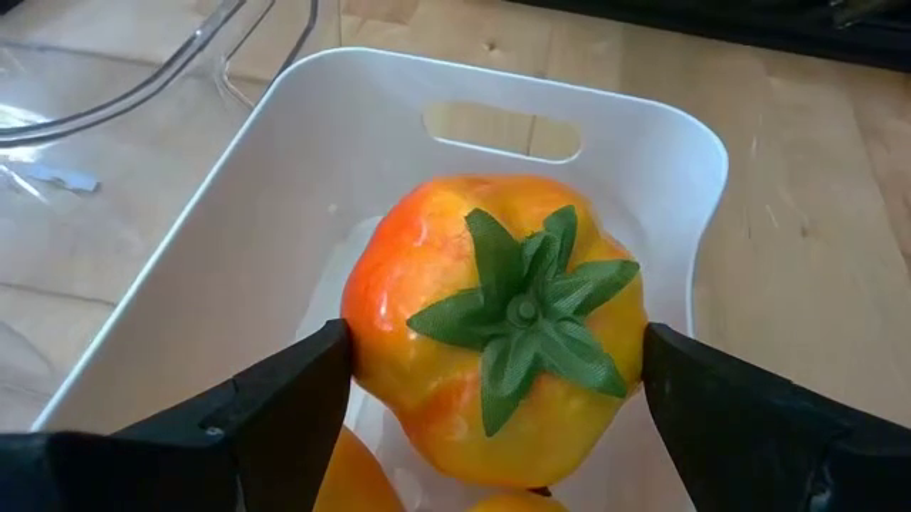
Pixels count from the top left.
- From the tips of the fingers, how far forward along the approach axis is the white basket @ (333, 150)?
1) 4.2 centimetres
2) 7.3 centimetres
- 2) 7.3 centimetres
- How far the fingers are from the tomato @ (494, 312)? I need it in centimeters.
- 2.0 centimetres
- Q: lateral offset of the white basket from the end effector's fingertips.
1) right by 5.6 centimetres
2) left by 5.6 centimetres
- 2) left by 5.6 centimetres
- Relative to the claw's center line in the wrist camera, how far up or down is the white basket?
1) down by 3.6 centimetres
2) up by 3.6 centimetres
- 2) up by 3.6 centimetres
